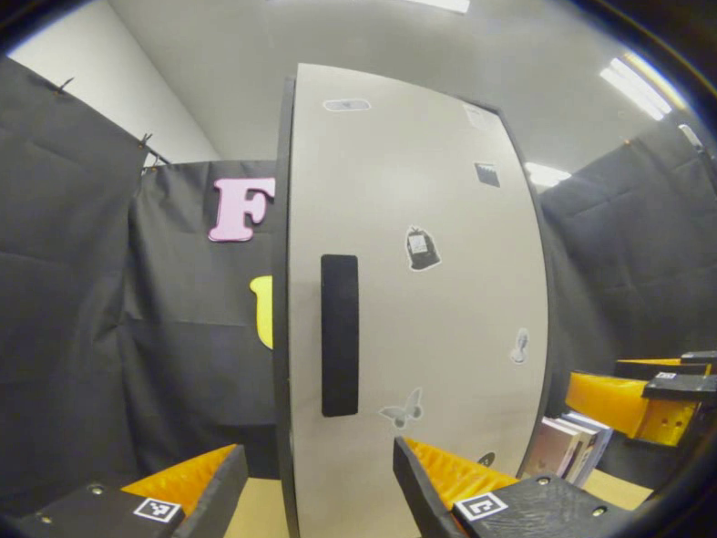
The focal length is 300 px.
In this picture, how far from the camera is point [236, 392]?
Around 89.8 cm

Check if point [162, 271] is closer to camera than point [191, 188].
Yes

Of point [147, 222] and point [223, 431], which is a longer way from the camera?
Point [147, 222]

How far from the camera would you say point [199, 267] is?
Around 108.1 cm

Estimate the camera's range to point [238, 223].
Around 121.5 cm

